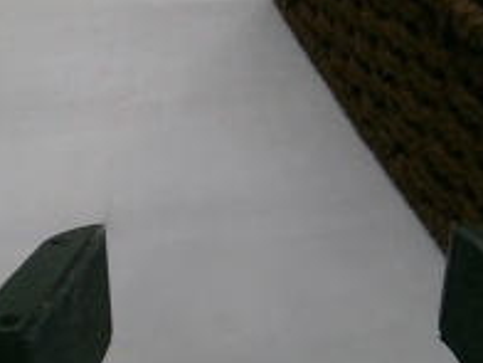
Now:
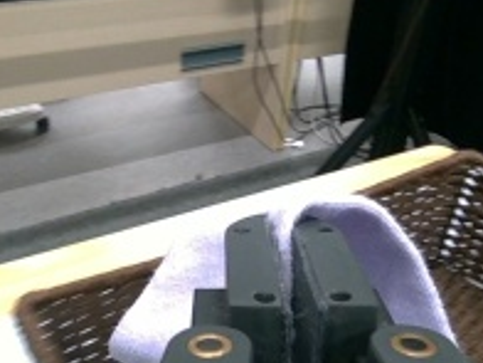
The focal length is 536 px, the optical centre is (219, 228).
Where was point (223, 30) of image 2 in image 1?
out of view
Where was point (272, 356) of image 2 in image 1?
on the gripper
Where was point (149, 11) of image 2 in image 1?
out of view
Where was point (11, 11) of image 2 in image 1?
out of view
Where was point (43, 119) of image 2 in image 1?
out of view
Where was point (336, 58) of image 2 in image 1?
out of view
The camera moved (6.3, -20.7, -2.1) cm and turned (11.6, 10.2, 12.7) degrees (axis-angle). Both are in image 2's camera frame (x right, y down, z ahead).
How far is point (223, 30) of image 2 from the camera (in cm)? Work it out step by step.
In image 1: out of view, so can't triangulate
Depth ≈ 155.9 cm
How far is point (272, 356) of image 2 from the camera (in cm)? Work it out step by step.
In image 1: it moves with the camera, so can't triangulate
Depth ≈ 8.1 cm
